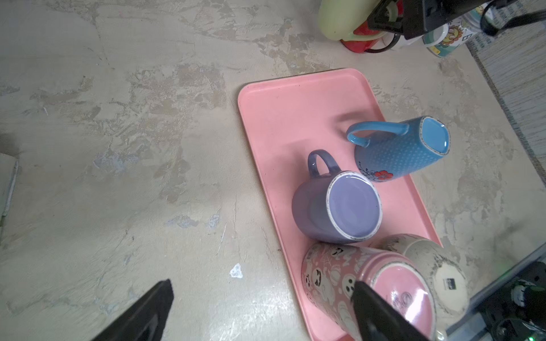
left or right to line up w/ the pink tray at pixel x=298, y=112? right
How far off is the blue mug at pixel x=408, y=145 from the hand's fingertips? I need it in centimetres. 26.7 cm
I want to point straight at the pink tray. In my camera view, up or down? up
How far to go forward till I'm level with the pink tray? I need it in centimetres. 27.7 cm
